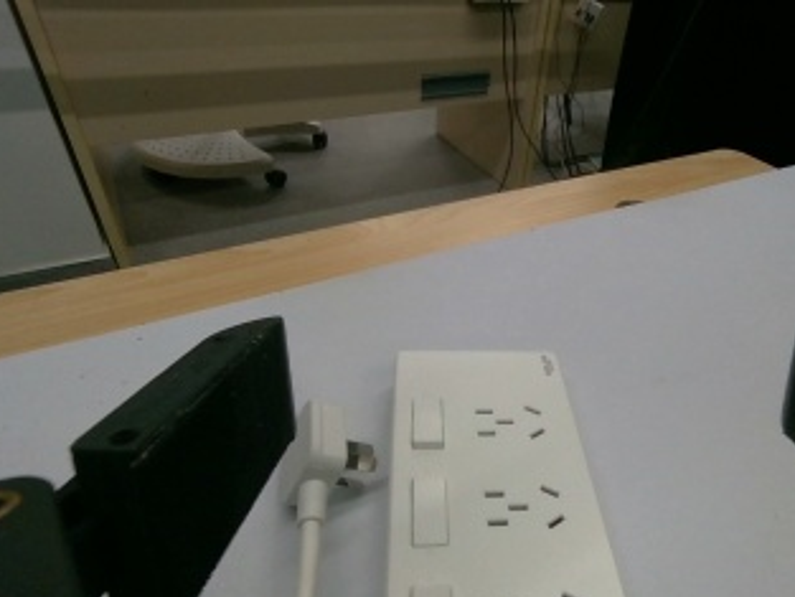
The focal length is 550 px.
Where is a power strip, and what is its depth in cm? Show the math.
Pixel: (501, 489)
Opposite edges: (389, 480), (590, 480)
Apparent size = 590 - 389 = 201 px
Physical size: about 8.5 cm
Distance = focal length * physical size / apparent size = 550 * 8.5 / 201 = 23.3 cm
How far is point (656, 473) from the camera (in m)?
0.271
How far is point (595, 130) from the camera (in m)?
2.145
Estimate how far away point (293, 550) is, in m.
0.224
